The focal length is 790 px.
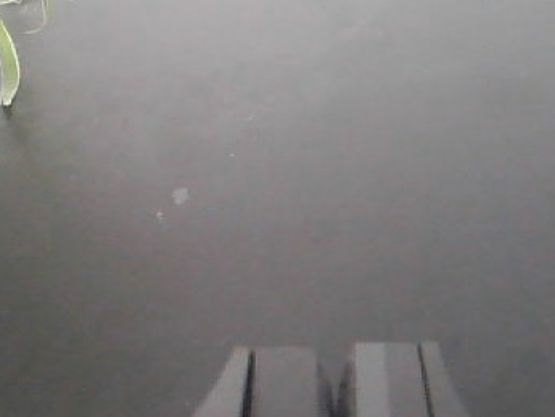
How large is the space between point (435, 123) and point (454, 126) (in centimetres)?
1.1

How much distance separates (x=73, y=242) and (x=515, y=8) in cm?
31.8

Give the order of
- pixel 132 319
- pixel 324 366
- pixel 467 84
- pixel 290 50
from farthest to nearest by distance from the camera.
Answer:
pixel 290 50
pixel 467 84
pixel 132 319
pixel 324 366

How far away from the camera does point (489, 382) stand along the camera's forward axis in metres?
0.277

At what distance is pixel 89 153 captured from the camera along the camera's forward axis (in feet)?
1.483

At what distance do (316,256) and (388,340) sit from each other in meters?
0.061

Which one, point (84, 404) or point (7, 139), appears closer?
point (84, 404)

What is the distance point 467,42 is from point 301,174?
161mm

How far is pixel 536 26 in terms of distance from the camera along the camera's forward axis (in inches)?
19.12

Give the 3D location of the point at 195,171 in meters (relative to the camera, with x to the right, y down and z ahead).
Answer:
(-0.043, -0.019, 0.420)

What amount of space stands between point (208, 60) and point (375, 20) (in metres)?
0.117

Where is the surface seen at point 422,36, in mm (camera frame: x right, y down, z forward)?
(93, -111, 501)

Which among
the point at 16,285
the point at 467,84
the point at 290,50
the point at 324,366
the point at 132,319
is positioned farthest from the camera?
the point at 290,50

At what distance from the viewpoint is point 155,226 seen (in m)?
0.387

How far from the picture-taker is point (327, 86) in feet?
1.538

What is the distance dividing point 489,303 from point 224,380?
0.218 m

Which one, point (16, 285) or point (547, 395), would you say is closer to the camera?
point (547, 395)

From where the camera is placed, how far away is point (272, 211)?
1.245ft

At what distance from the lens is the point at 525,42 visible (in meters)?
0.471

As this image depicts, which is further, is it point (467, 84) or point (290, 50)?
point (290, 50)

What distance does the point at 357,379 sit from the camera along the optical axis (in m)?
0.103

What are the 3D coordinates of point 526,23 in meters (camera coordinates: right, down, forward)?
(0.159, -0.118, 0.492)

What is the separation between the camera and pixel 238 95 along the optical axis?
47.7cm
